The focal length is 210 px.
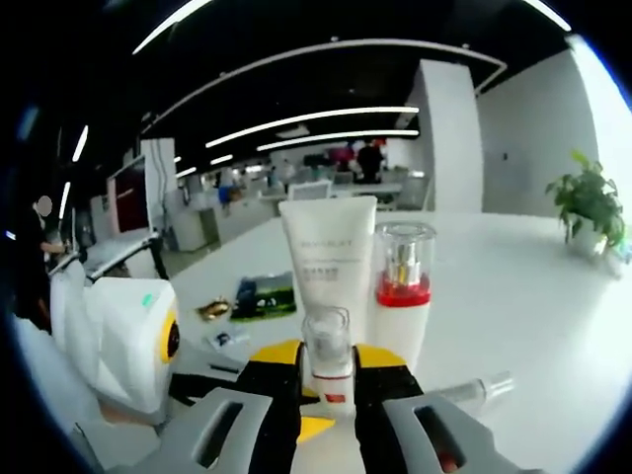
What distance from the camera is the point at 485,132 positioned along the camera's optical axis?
221.1 cm

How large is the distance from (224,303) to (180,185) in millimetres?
4081

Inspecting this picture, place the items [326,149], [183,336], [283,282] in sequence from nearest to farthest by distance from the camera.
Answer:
[183,336]
[283,282]
[326,149]

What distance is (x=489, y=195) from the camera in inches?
94.98

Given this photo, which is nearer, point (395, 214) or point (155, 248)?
point (155, 248)

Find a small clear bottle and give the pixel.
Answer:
(328, 360)

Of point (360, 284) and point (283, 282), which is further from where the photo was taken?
point (283, 282)

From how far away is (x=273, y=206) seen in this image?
254.2cm

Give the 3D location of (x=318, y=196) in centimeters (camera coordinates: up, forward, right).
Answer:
(46.2, 186.0, -9.7)

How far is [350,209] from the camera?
12.3cm

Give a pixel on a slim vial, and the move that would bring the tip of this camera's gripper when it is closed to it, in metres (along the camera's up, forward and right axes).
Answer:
(474, 390), offset (-0.081, 0.000, 0.127)

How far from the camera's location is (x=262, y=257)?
57.4 cm

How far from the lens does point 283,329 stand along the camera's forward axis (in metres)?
0.285

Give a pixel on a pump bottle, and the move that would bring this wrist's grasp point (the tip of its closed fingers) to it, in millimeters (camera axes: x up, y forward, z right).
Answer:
(403,296), offset (24, -2, 36)

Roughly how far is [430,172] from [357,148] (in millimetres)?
1510

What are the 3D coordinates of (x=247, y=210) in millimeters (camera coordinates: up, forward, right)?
(469, 2540, -1056)

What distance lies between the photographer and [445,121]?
2028 mm

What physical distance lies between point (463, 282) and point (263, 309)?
36.9 cm

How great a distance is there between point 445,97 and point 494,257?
271.1 cm

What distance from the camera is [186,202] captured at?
2.882 metres
